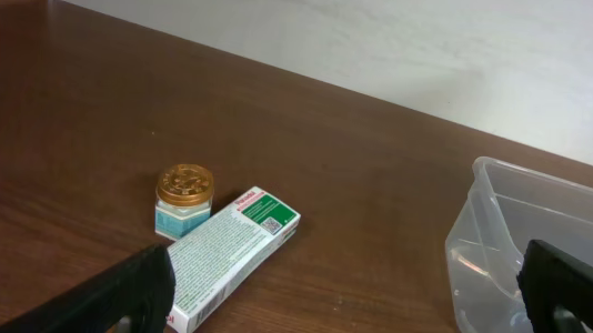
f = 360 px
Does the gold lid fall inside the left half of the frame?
yes
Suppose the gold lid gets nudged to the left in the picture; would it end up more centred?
no
